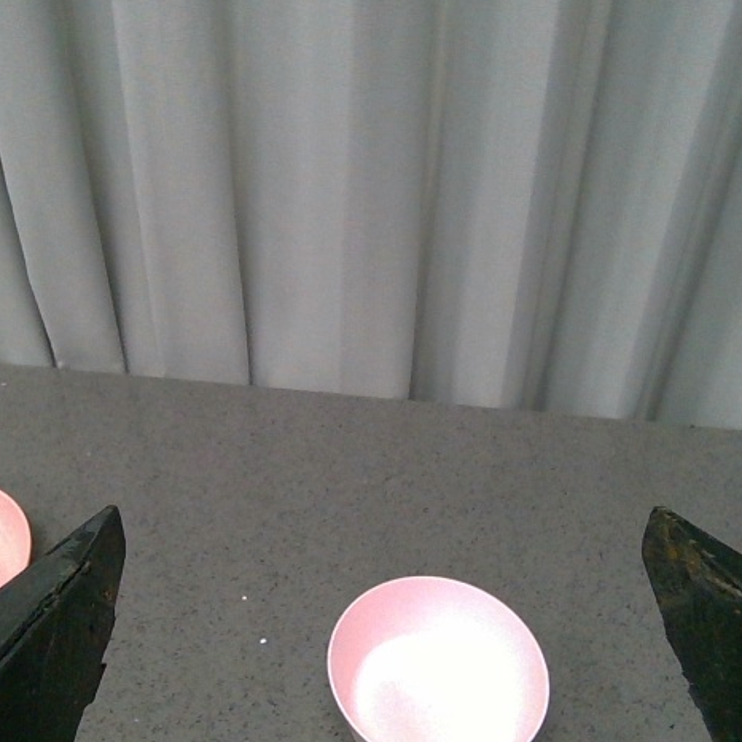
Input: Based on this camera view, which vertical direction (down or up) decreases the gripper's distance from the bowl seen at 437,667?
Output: Down.
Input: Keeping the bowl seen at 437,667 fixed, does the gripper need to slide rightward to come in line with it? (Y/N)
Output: Y.
